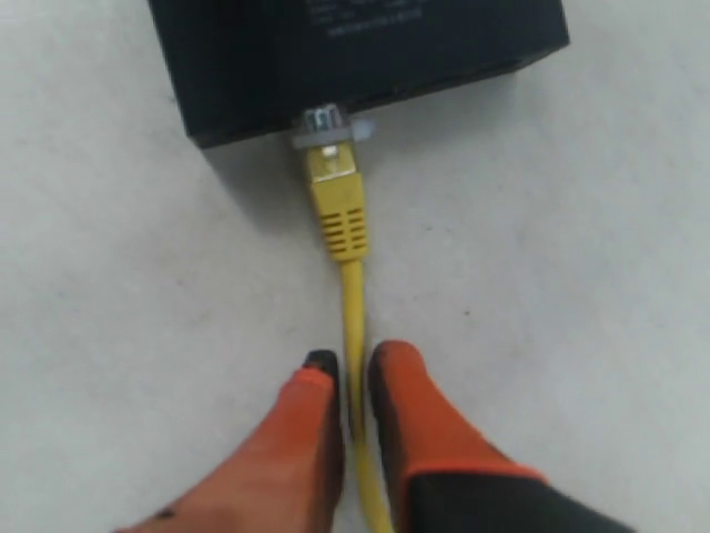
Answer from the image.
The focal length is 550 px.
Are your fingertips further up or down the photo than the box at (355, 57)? Down
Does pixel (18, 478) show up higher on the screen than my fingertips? No
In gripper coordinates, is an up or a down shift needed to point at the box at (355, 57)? Up
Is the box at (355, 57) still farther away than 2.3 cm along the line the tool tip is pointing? No
